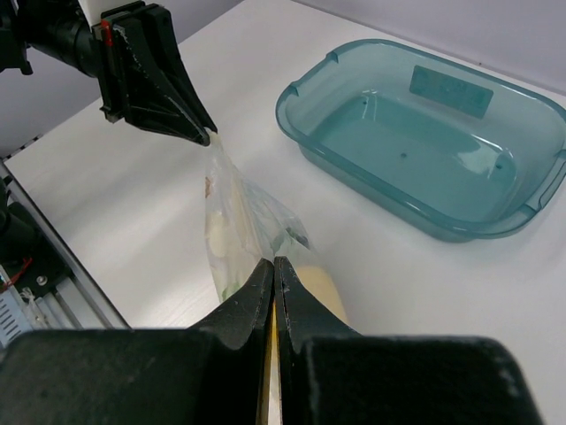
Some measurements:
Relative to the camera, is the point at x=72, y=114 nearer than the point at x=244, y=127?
no
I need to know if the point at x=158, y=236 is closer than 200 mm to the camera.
no
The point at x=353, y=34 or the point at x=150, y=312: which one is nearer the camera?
the point at x=150, y=312
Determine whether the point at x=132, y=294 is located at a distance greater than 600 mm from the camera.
no
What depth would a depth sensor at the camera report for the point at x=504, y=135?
~498 mm
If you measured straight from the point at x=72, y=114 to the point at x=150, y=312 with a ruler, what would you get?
~550 mm
